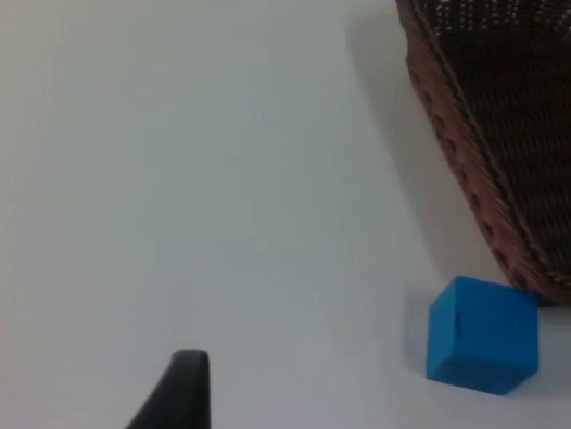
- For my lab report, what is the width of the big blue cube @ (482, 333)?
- 7 centimeters.
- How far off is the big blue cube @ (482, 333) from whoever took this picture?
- 38 centimeters.
